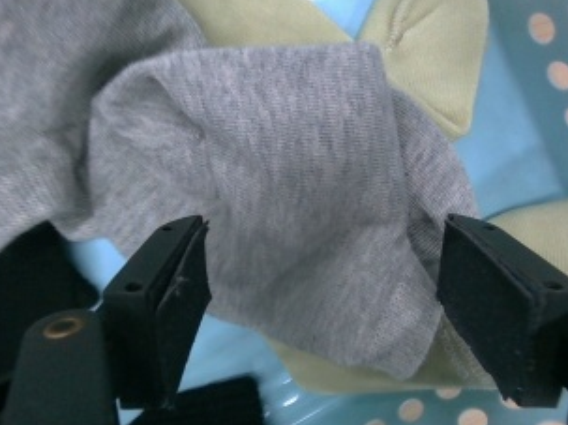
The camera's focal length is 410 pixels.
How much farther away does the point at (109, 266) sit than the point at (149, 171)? Just about 0.04m.
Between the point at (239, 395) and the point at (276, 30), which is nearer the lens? The closer one is the point at (276, 30).
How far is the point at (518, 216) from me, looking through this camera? About 0.14m from the camera.
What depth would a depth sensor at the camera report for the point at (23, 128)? Roughly 0.10m from the viewpoint.
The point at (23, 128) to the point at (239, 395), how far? ~0.11m
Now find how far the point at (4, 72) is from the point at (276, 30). Looks like 0.07m.
